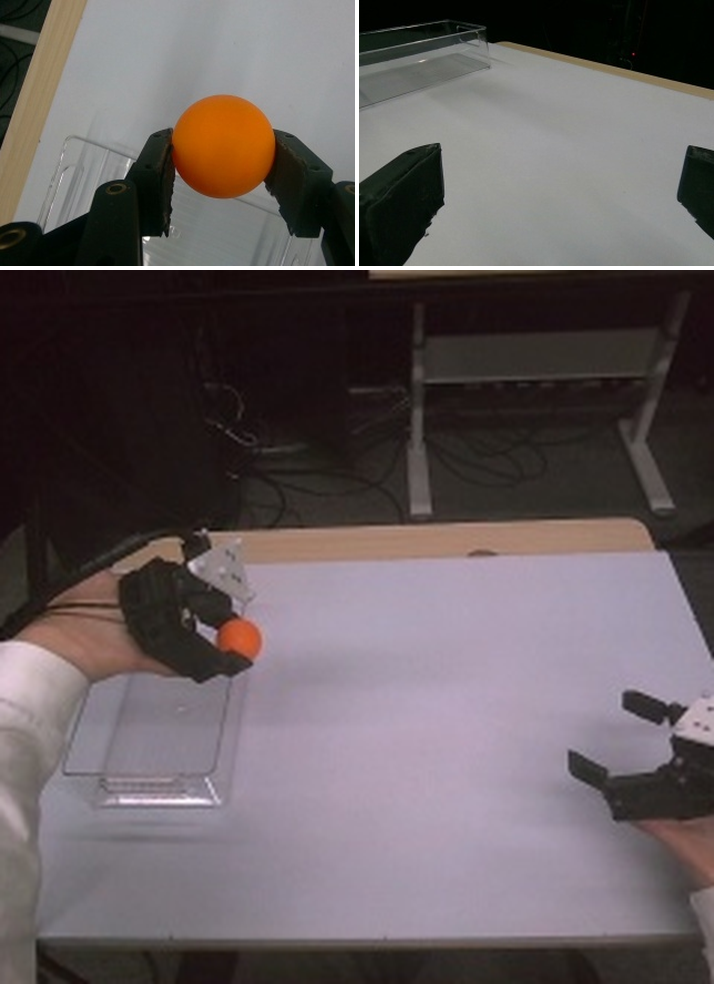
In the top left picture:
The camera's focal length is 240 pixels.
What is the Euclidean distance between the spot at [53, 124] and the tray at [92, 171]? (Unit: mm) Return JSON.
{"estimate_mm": 101}

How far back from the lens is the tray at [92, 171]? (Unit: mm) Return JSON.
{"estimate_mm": 352}

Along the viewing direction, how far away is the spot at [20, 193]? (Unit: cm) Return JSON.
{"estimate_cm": 40.7}

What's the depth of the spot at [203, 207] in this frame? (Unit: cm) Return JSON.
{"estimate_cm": 29.0}

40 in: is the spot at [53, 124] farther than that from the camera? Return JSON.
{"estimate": false}

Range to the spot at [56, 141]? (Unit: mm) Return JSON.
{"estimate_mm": 380}

